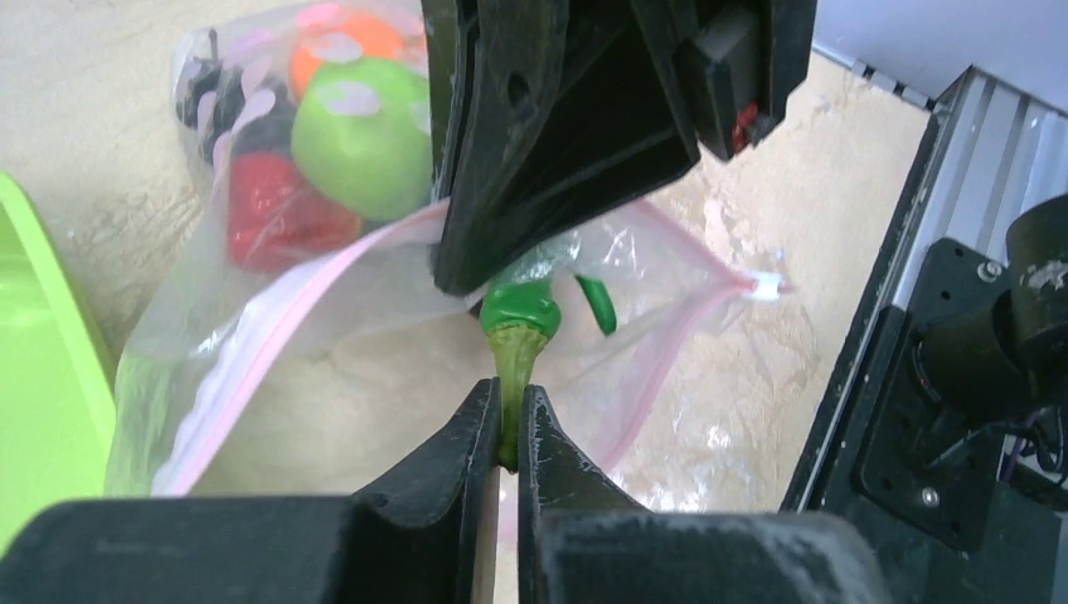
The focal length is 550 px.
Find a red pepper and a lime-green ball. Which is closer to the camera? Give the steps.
Red pepper: at (287, 225), depth ≈ 25.9 cm
Lime-green ball: at (362, 122), depth ≈ 22.4 cm
Depths: 22.4 < 25.9
Closer: lime-green ball
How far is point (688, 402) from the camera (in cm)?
31.3
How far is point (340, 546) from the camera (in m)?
0.03
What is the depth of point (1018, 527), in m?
0.30
